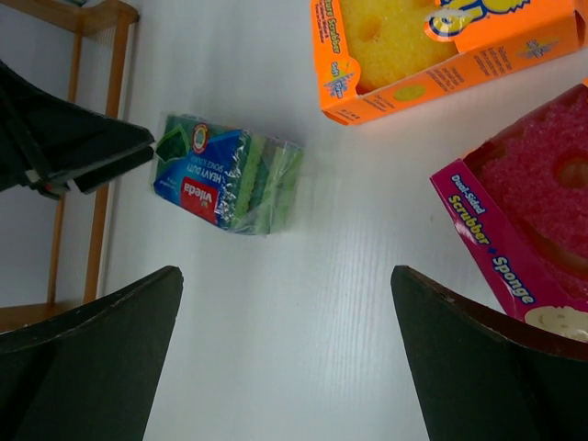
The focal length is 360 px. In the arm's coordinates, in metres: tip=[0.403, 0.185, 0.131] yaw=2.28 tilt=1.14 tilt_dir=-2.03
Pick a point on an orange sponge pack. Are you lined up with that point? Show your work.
Orange sponge pack: pixel (390, 55)
Going straight down, the gripper lands at: (401, 270)
Gap right in the picture ≈ 0.018 m (as if seen from straight overhead; perspective puts the point's pixel left of the landing spot)
Gap up in the picture ≈ 0.123 m
Picture right, in the arm's axes = (cos(yaw), sin(yaw)) = (cos(2.28), sin(2.28)) = (-0.651, 0.759)
Picture up, in the arm's axes = (-sin(yaw), cos(yaw)) = (-0.759, -0.651)
Move = gap right × picture right + gap up × picture up = 0.018 × (-0.651, 0.759) + 0.123 × (-0.759, -0.651) = (-0.105, -0.066) m
Goal = tip + move = (0.403, 0.185) + (-0.105, -0.066) = (0.298, 0.119) m
Distance to move = √((-0.105)² + (-0.066)²) = 0.124 m
Lined up (within 0.02 m)? 0.124 ≥ 0.02, so no
